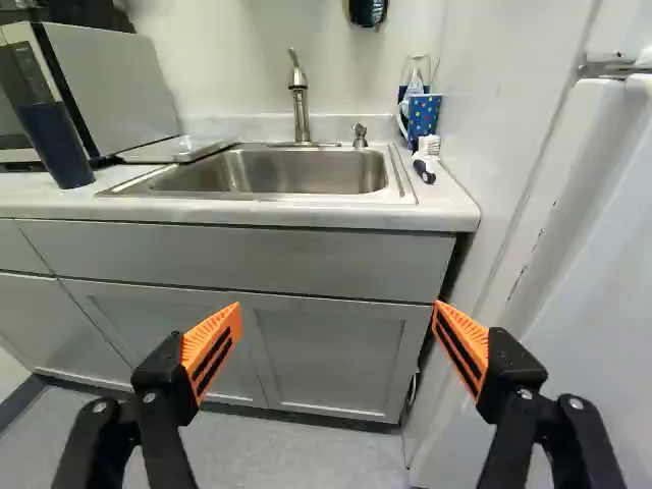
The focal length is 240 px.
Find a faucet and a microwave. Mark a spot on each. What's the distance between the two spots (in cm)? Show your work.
Faucet: pixel (297, 84), depth ≈ 58.2 cm
Microwave: pixel (105, 75), depth ≈ 62.0 cm
Difference in the image plane ≈ 52.4 cm
Depth difference = 62.0 - 58.2 = 3.8 cm
Straight-line distance = √(difference in the image plane² + depth difference²) = √(52.4² + 3.8²) = 52.5 cm
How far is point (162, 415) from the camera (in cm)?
9.8
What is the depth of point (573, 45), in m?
0.210
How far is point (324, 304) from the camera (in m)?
0.522
